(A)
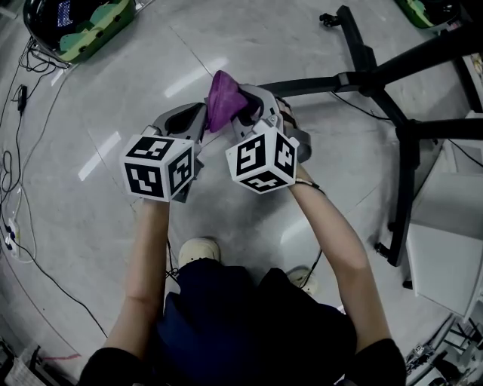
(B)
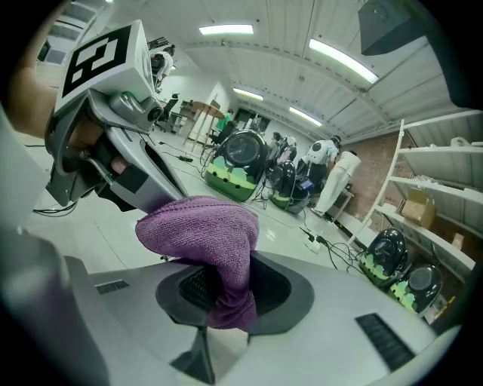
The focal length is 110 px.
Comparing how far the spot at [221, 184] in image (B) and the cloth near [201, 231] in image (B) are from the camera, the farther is the spot at [221, 184] in image (B).
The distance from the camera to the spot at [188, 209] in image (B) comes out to 8.5 cm.
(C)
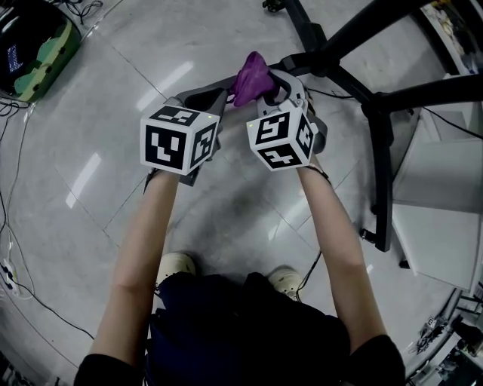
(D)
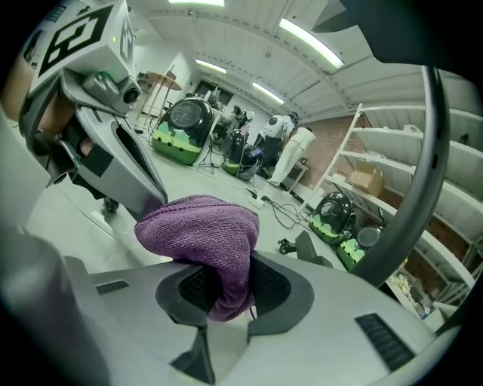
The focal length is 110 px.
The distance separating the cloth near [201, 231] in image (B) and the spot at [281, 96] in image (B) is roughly 480.9 cm.
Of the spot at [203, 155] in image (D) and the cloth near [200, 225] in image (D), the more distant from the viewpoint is the spot at [203, 155] in image (D).
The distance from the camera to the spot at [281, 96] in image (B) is 311.0 cm.
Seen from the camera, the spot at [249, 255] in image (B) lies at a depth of 8.8 cm.
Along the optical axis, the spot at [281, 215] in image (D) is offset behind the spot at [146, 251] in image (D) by 63.8 cm.
